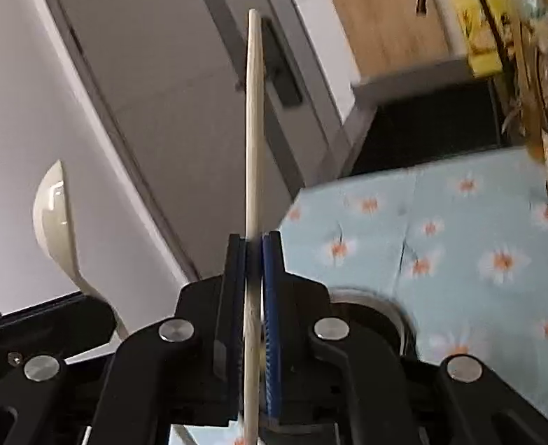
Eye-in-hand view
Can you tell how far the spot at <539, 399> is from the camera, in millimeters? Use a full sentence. Seen from the camera, the spot at <539, 399> lies at a depth of 279 millimeters.
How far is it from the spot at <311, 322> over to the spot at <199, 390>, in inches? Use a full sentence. The spot at <199, 390> lies at a distance from the spot at <311, 322> of about 1.1 inches.
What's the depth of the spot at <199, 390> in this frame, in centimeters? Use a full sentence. Looking through the camera, the spot at <199, 390> is about 7.6 centimeters away.
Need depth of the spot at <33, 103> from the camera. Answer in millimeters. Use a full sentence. In camera coordinates, the spot at <33, 103> has a depth of 1368 millimeters.
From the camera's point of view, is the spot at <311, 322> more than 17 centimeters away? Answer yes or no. no
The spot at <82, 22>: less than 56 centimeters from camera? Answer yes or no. no
